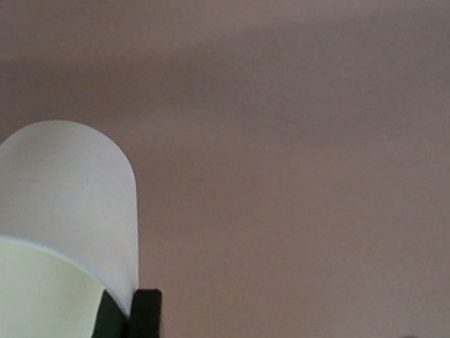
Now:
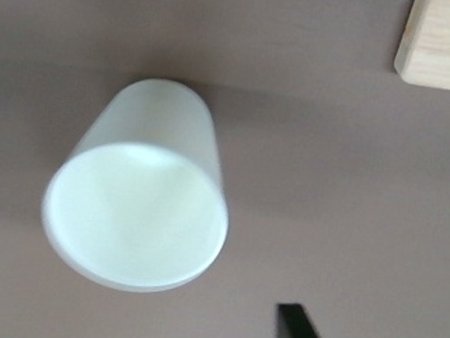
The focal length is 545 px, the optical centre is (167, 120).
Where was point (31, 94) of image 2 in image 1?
[330, 170]
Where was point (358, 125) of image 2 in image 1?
out of view
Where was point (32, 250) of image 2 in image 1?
[322, 303]
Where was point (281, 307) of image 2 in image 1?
on the gripper
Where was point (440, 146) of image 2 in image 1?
out of view
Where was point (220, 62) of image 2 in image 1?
out of view
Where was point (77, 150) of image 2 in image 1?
moved
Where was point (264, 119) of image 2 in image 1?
out of view
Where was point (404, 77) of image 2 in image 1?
out of view
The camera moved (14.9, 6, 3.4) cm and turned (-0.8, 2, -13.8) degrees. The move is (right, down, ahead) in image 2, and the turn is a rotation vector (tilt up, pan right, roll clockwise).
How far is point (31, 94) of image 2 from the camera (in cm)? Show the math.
Match in image 1: (330, 170)
Lens distortion: small
Corrected for the turn = (330, 170) rotated by (0.8, -2, 13.8) degrees = (294, 197)
Shift in x = 294 - 31 = 263 px
Pixels from centre = 294 - 167 = 127 px
Depth = (focal length · move right - pixels from centre · move ahead) / shift = (545 · 14.9 - 127 · 3.4) / 263 = (8120.5 - 431.8) / 263 = 7688.7 / 263 = 29.2 cm
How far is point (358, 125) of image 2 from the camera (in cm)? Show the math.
Match in image 1: out of view, so can't triangulate
Depth ≈ 27.8 cm
